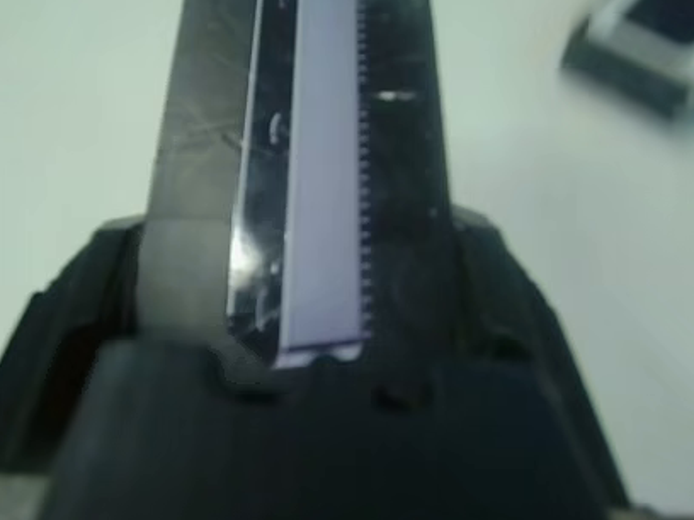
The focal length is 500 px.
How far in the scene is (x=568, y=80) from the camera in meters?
0.212

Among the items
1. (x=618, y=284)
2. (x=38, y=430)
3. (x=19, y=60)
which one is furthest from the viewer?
(x=19, y=60)

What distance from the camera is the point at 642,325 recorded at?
0.174 m

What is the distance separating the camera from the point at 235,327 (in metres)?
0.081

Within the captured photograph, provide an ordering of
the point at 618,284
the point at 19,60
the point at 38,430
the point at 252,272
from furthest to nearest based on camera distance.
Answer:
the point at 19,60 > the point at 618,284 > the point at 252,272 > the point at 38,430

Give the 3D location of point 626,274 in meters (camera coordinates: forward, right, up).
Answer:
(0.181, 0.093, -0.005)

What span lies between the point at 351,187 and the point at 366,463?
5.6 cm

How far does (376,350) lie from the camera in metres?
0.081

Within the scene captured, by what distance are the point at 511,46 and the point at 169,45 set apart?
6.41 inches

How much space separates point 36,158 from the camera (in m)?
0.231

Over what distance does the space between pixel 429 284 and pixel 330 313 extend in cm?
1.8

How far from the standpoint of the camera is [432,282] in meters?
0.087

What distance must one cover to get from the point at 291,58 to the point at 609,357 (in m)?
0.137

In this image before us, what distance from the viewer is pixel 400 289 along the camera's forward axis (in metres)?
0.086

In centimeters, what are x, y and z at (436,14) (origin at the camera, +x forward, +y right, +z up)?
(23.3, 4.0, 11.1)

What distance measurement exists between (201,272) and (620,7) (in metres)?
0.191

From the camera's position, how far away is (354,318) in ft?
0.273

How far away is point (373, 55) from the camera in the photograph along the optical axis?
0.349 ft

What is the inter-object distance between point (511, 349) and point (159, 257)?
0.060 metres

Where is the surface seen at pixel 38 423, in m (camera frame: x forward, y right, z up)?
(0.060, -0.040, -0.021)

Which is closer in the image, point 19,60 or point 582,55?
point 582,55

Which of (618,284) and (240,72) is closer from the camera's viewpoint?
(240,72)
